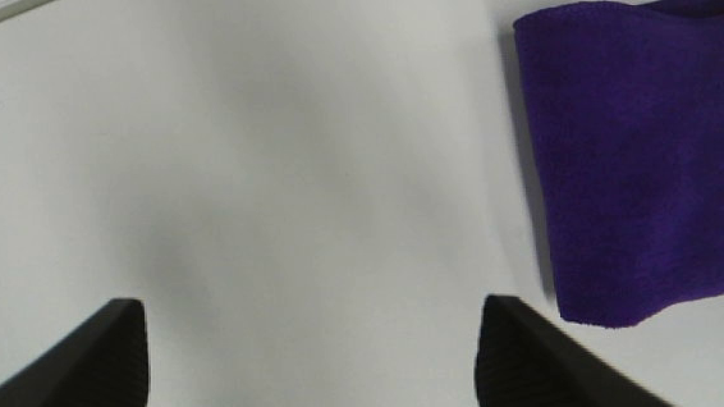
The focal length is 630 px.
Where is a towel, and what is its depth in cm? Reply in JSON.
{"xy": [621, 154], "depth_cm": 26.6}
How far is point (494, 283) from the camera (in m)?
0.267
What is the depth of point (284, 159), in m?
0.265
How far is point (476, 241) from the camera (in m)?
0.268
